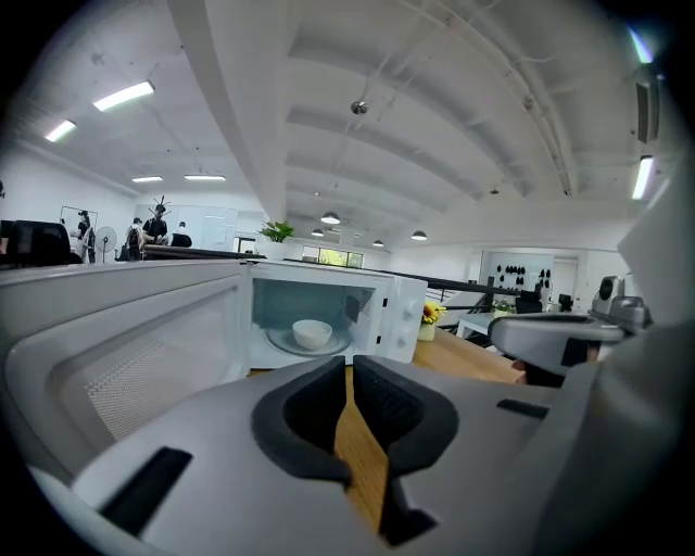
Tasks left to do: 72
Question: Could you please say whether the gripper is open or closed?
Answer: It is slightly open.

Question: Taking 1.6 m as the threshold, is point (471, 191) beyond it from the camera?
Answer: yes

Question: how far away is point (391, 153) from the camera in this shot
Answer in a sentence.
Answer: Point (391, 153) sits about 3.0 m away.

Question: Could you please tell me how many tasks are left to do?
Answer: 72 tasks

Question: Point (465, 257) vs the white bowl near (312, 331), which is nearer the lens? Tell me briefly.
Answer: the white bowl near (312, 331)

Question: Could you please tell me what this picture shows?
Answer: It shows a gripper in front of an open white microwave with a bowl inside, in a large white-walled room.

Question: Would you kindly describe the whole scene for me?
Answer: A gripper with black fingertips is in the foreground, facing a white microwave whose door is open and which has a bowl inside. A green plant sits near the top of the microwave, and a yellow flower stands to its right. Behind them is a bright, white-ceilinged room with hanging lamps and a few people on the left.

